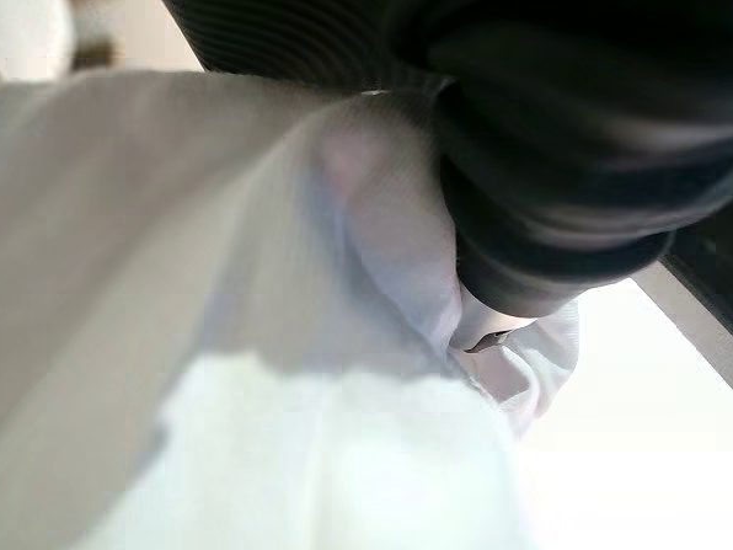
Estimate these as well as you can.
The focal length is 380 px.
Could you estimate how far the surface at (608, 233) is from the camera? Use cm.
It's roughly 6.9 centimetres from the lens.
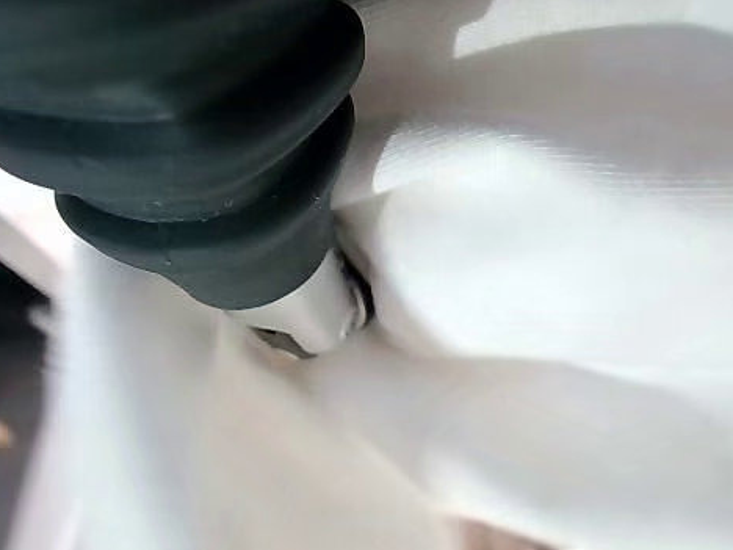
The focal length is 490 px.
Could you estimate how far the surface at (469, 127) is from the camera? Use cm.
It's roughly 6.8 centimetres from the lens.
